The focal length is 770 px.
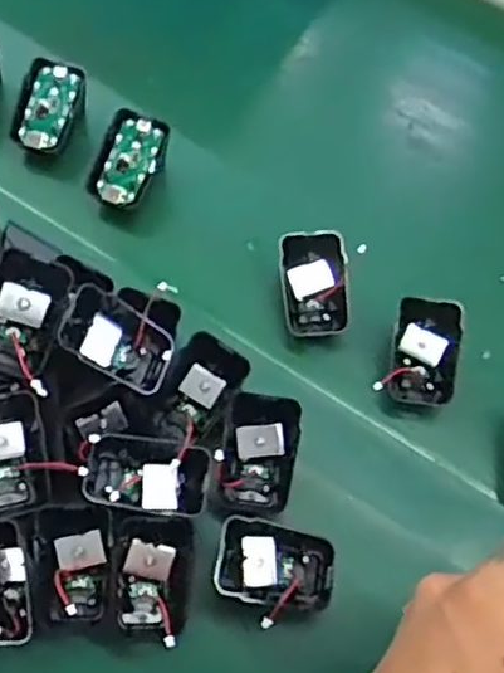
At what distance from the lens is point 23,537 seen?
0.43m

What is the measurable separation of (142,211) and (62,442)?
0.697 ft

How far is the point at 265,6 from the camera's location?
28.79 inches

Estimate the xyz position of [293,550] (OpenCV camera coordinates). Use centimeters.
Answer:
(2.4, 12.7, 45.3)

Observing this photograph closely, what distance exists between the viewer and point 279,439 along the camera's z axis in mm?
475

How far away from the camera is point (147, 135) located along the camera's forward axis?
0.57 meters

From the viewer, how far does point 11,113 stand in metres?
0.59

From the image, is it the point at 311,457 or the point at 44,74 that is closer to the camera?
the point at 311,457

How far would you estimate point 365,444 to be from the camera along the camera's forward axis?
503 millimetres

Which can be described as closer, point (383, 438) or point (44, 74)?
point (383, 438)

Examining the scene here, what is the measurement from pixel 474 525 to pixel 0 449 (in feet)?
0.96

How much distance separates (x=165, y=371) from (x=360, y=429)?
13.3cm

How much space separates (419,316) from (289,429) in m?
0.12

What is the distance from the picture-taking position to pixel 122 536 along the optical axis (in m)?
0.44

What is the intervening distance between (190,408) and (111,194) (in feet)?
0.57

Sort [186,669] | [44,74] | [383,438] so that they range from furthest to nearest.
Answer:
[44,74] > [383,438] > [186,669]

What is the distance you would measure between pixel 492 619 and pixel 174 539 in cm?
19.5

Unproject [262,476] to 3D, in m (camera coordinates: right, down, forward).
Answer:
(0.006, 0.087, 0.477)

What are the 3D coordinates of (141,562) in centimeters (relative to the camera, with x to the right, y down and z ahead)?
(-6.4, 13.1, 43.9)

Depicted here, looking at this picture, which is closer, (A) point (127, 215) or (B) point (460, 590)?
(B) point (460, 590)

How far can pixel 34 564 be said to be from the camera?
0.43 metres

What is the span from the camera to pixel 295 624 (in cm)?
44.2

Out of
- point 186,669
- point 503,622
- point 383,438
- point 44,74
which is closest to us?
point 503,622
